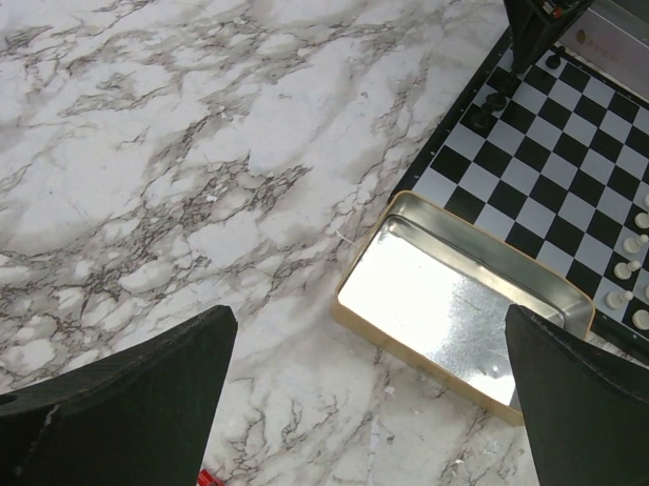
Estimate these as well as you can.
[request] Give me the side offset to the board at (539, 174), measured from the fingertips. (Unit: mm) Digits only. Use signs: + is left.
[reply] -157
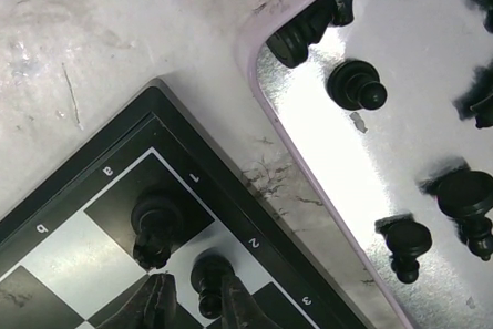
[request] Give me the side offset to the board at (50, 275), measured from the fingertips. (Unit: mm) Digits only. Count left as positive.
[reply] 53
